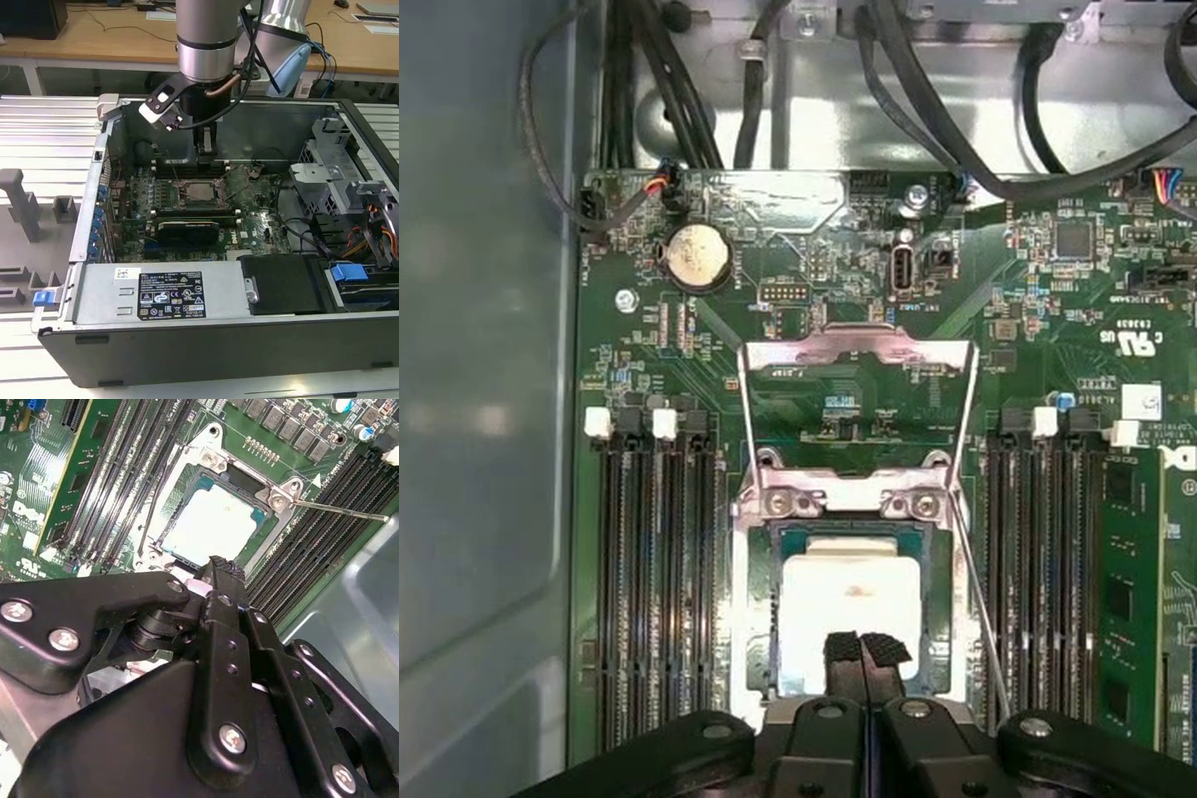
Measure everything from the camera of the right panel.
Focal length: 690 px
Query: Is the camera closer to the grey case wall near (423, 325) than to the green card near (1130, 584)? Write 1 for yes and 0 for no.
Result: 1
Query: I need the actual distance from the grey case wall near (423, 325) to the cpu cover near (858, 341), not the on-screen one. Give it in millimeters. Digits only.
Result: 125
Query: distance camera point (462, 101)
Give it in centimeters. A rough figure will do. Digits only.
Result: 16
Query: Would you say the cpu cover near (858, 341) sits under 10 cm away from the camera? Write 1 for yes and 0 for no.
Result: 0
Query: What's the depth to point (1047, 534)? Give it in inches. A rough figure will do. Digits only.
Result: 9
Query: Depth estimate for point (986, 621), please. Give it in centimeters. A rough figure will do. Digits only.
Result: 22
